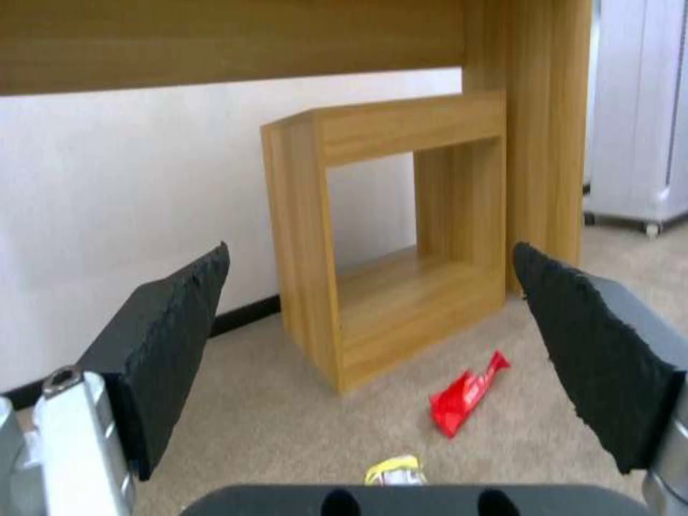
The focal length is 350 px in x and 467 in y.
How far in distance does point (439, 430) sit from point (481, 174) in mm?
604

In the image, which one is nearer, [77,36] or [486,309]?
[77,36]

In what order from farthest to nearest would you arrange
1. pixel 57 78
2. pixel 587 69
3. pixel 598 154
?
pixel 598 154
pixel 587 69
pixel 57 78

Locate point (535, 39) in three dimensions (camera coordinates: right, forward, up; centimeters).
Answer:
(50.4, 91.6, 43.6)

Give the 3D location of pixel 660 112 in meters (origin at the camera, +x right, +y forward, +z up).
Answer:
(1.190, 1.307, 0.417)

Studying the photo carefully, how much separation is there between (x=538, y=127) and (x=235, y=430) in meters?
0.96

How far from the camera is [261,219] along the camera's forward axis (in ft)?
3.79

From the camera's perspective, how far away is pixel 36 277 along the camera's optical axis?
2.899 ft

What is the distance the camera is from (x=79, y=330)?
942mm

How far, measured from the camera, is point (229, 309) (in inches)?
44.95

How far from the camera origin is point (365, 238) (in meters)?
1.37

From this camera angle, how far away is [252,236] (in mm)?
1151

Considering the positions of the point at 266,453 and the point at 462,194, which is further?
the point at 462,194

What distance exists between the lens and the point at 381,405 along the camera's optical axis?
0.75m

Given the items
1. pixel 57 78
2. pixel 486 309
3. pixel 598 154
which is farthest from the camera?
pixel 598 154

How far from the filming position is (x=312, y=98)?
3.898 feet

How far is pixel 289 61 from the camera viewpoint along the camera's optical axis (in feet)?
2.80

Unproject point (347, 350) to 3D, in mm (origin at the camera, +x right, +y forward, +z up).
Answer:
(3, 798, -157)

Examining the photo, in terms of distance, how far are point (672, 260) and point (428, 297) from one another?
920 millimetres

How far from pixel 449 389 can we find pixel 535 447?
167mm

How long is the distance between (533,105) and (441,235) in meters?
0.41

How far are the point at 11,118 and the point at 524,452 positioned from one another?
1.24 metres

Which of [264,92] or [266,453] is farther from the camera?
[264,92]
